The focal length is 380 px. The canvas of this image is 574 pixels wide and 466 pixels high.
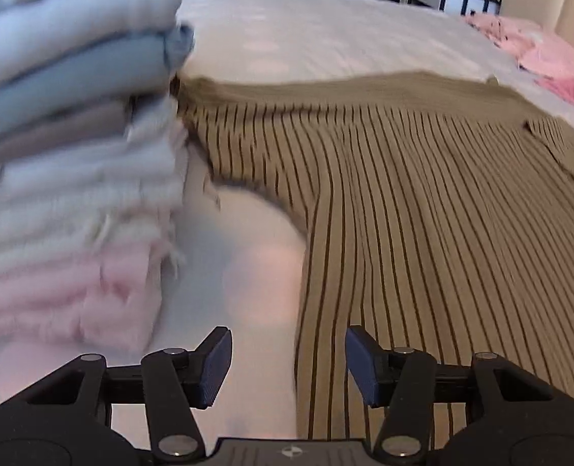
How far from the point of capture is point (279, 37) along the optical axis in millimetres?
757

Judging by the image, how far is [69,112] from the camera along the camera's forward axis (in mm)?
158

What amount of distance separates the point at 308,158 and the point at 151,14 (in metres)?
0.25

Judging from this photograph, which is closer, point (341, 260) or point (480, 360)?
point (480, 360)

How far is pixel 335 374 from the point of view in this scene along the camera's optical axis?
218 millimetres

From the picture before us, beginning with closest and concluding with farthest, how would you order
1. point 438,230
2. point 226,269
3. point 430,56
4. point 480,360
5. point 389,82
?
point 480,360 → point 226,269 → point 438,230 → point 389,82 → point 430,56

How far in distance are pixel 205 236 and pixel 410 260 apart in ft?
0.55

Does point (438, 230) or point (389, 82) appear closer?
point (438, 230)

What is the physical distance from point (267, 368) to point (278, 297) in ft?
0.18

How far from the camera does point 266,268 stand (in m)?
0.28

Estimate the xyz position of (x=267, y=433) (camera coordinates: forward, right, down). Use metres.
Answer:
(0.195, -0.012, 0.116)

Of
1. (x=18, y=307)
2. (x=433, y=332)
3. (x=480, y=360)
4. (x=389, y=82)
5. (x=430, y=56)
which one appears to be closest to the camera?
(x=480, y=360)

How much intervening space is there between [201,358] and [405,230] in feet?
0.84

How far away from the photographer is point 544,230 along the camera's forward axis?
0.33 metres

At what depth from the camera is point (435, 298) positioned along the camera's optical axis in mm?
268

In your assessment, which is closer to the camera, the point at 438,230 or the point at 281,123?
the point at 438,230

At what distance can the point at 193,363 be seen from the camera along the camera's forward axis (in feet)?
0.31

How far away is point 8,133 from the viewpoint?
5.74 inches

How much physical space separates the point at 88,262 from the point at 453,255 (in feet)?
0.92

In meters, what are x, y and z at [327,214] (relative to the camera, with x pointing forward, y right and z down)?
(0.313, 0.034, -0.015)

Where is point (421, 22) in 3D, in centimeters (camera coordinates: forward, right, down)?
(110.2, 46.4, -73.7)

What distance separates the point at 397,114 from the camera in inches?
18.03

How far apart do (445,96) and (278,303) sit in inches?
17.15
